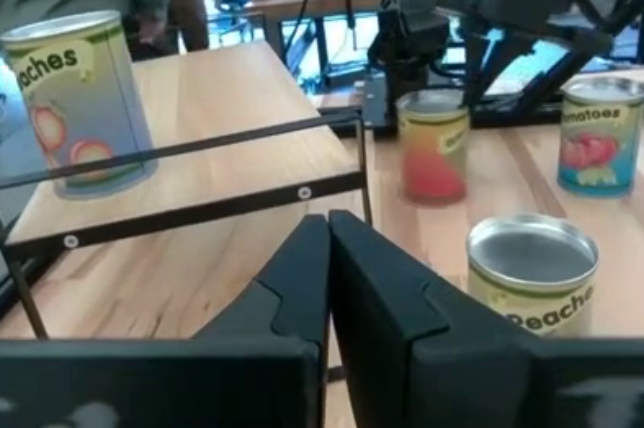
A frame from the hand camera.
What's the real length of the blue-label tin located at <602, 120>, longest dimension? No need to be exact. 0.11 m
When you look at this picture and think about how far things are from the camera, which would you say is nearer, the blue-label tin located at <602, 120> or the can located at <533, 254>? The can
